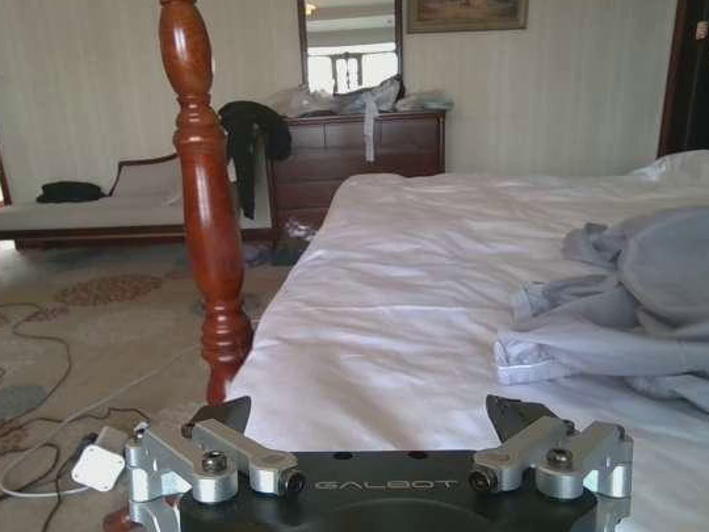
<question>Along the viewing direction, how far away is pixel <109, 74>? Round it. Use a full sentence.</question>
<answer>Pixel <109, 74> is at a depth of 149 inches.</answer>
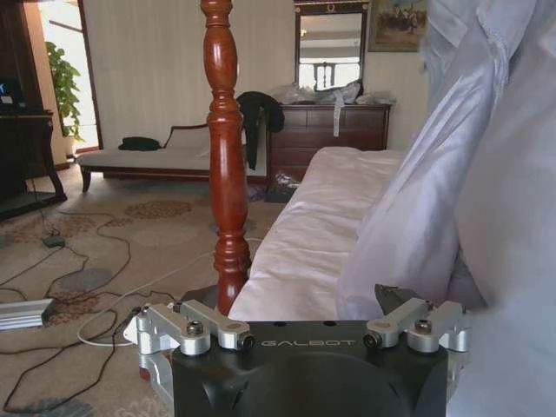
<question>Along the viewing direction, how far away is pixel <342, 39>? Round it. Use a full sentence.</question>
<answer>Pixel <342, 39> is at a depth of 135 inches.</answer>
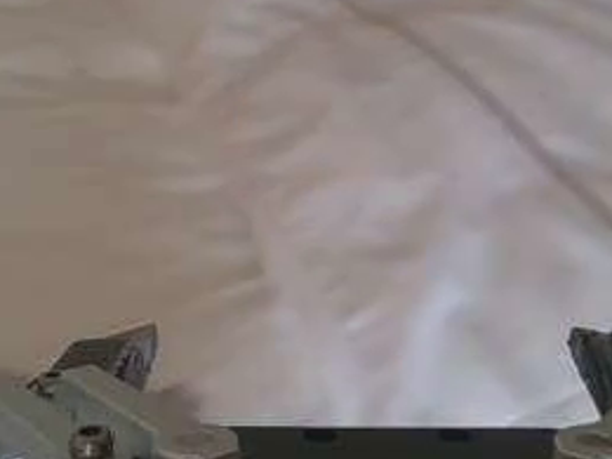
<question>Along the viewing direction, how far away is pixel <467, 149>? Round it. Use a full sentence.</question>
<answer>Pixel <467, 149> is at a depth of 24 inches.</answer>
